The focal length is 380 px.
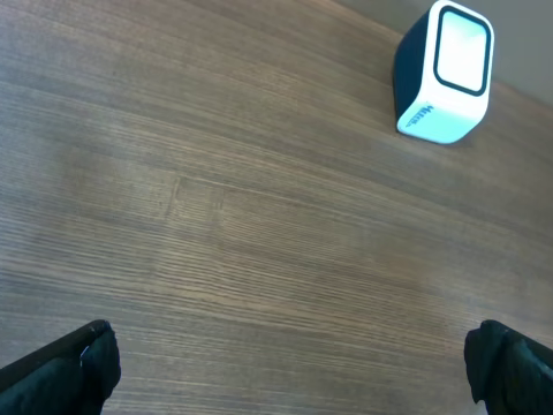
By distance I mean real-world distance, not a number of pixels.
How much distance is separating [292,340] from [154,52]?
10.89 inches

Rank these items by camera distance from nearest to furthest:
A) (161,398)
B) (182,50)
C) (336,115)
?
(161,398) → (182,50) → (336,115)

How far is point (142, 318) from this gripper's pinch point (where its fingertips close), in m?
0.20

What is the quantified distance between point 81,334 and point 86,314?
0.628ft

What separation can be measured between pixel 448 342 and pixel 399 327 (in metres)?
0.06

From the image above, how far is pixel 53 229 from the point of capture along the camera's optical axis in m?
0.26

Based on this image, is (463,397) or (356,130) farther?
(356,130)

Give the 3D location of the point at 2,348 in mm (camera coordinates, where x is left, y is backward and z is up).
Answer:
(164, -233, -85)

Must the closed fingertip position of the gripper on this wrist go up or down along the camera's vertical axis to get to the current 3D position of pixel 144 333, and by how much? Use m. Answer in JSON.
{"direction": "down", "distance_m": 0.052}

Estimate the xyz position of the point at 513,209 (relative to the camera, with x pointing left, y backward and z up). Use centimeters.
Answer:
(-28.8, -43.6, -0.2)

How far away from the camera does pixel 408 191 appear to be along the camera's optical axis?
0.39m

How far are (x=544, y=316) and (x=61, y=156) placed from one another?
0.49 meters

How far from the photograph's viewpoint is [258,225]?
12.47 inches

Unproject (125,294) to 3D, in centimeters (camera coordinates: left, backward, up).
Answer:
(10.5, -26.5, -6.0)

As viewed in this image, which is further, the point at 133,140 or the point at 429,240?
the point at 429,240

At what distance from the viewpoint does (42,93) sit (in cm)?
29.5

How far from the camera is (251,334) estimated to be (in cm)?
28.4

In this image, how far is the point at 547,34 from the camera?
1.461 feet

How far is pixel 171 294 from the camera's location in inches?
10.83

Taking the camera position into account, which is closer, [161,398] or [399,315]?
[161,398]

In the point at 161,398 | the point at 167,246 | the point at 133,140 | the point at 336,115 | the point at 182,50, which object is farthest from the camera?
the point at 336,115

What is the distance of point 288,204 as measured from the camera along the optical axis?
1.094 ft

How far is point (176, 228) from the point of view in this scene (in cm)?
29.3

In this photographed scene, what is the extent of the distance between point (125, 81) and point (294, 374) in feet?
0.90

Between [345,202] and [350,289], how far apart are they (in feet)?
0.27

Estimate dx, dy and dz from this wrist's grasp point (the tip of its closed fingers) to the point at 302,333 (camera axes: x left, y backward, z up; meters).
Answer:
(-0.016, -0.202, -0.067)

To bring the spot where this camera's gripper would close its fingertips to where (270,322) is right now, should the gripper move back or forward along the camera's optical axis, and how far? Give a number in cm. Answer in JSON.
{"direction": "forward", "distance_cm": 19.7}
